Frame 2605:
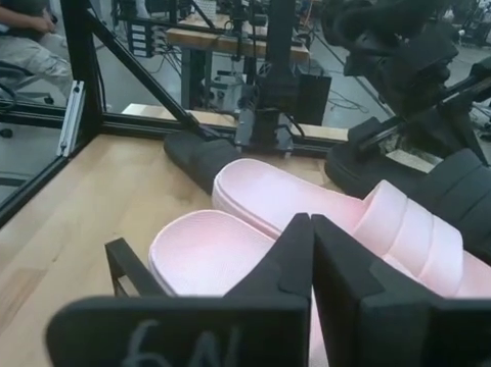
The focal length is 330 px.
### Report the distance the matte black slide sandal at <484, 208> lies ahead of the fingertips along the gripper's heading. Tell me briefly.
14.9 cm along the approach axis.

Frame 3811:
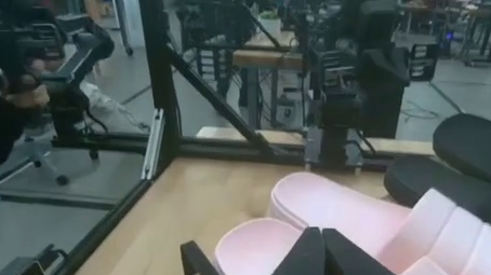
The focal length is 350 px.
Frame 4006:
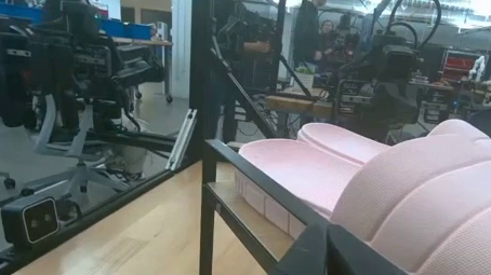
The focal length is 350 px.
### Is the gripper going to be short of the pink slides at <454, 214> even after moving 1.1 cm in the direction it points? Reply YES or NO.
YES

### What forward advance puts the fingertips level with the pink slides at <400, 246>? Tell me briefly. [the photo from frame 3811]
11.0 cm along the approach axis.

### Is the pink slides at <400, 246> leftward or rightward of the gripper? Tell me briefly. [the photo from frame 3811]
Right!

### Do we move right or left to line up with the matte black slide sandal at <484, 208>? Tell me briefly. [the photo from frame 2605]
From what I can see, right.

